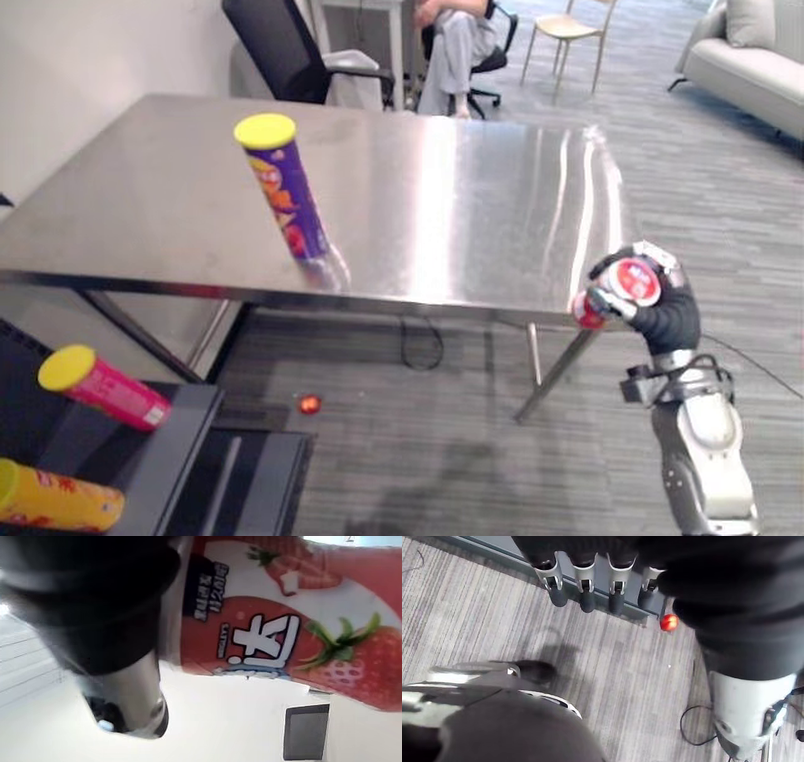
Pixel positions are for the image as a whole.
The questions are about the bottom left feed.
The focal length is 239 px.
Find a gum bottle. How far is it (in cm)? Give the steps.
Location: (306, 623)
Opposite edges: (299, 682), (325, 545)
Size in pixels = √((325 - 299)² + (682 - 545)²) = 139 px
True size ≈ 4.9 cm
Depth = focal length · true size / size in pixels = 239 · 4.9 / 139 = 8.4 cm
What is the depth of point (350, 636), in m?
0.078
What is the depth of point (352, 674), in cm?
8.2
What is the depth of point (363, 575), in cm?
7.8
